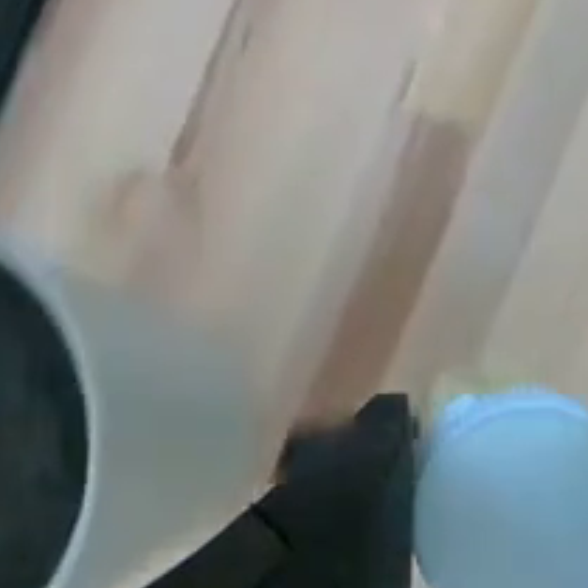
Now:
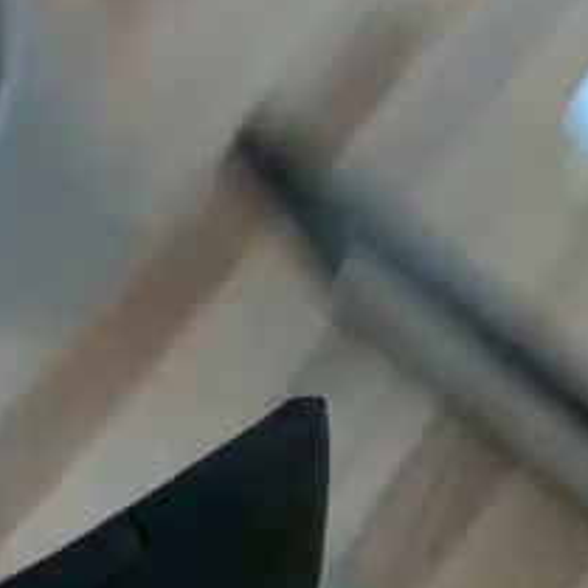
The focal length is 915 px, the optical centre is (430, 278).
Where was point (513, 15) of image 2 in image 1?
[546, 92]
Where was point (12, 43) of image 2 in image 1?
[81, 362]
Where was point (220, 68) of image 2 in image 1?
[290, 238]
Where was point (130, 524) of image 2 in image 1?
on the gripper
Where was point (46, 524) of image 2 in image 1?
out of view
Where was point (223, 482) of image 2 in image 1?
on the gripper
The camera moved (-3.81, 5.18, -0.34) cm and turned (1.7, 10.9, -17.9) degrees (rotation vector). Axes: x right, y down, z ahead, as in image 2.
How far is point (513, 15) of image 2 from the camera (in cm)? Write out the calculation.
Match in image 1: (546, 92)
Lens distortion: small
Corrected for the turn = (546, 92) rotated by (-1.7, -10.9, 17.9) degrees = (420, 139)
Disparity in y = 139 - 15 = 124 px
Pixels from centre = 139 - 278 = -139 px
Depth = (focal length * move down - pixels from centre * move ahead) / disparity = (915 * 5.18 - (-139) * (-0.34)) / 124 = (4739.7 - 47.26) / 124 = 4692.44 / 124 = 37.8 cm
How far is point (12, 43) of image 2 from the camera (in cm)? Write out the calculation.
Match in image 1: (81, 362)
Lens distortion: small
Corrected for the turn = (81, 362) rotated by (-1.7, -10.9, 17.9) degrees = (-150, 247)
Disparity in y = 247 - 43 = 204 px
Pixels from centre = 247 - 278 = -31 px
Depth = (focal length * move down - pixels from centre * move ahead) / disparity = (915 * 5.18 - (-31) * (-0.34)) / 204 = (4739.7 - 10.54) / 204 = 4729.16 / 204 = 23.2 cm
